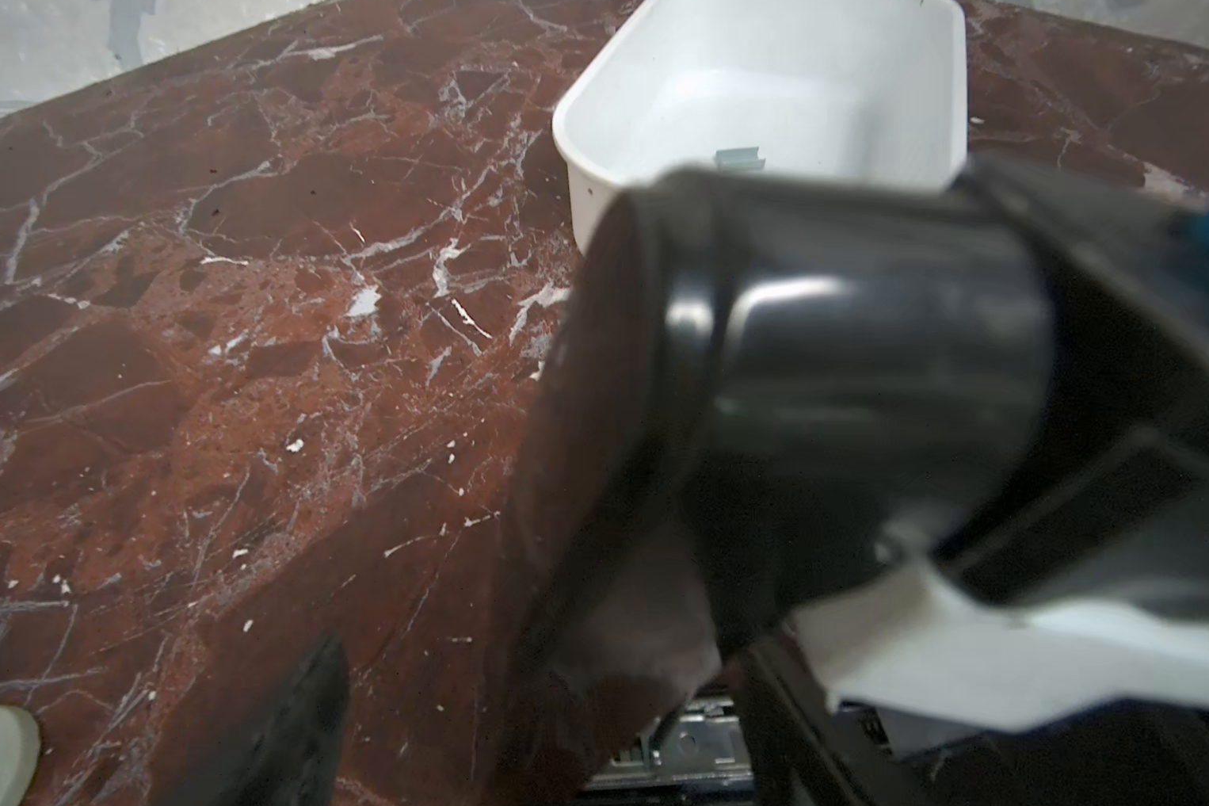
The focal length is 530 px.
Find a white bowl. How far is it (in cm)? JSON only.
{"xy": [806, 63], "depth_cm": 35.3}
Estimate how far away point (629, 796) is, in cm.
12.8
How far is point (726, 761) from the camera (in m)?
0.127
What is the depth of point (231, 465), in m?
0.216
